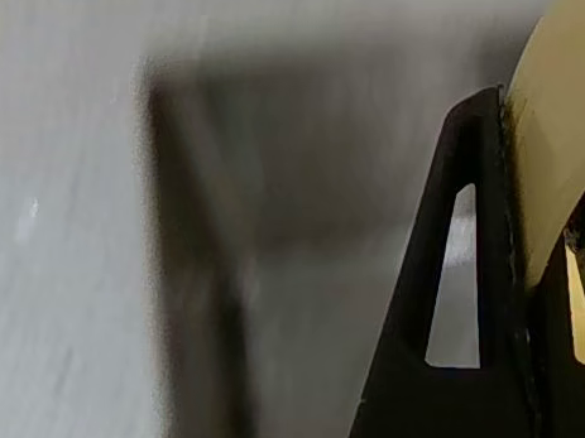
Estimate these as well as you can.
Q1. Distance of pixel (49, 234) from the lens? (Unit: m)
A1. Approximately 0.33 meters

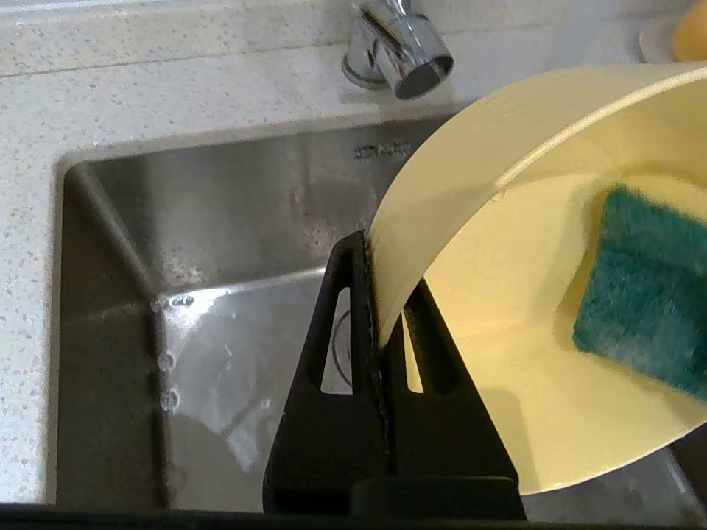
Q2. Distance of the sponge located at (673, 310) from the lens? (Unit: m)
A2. Approximately 0.14 meters

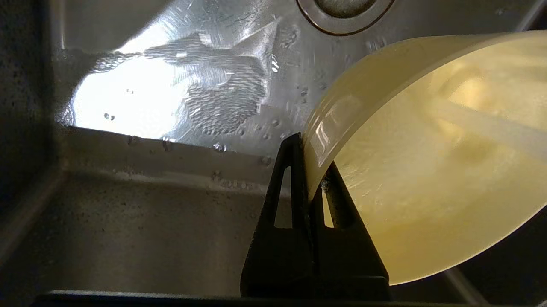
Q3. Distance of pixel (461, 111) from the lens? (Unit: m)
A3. Approximately 0.15 meters

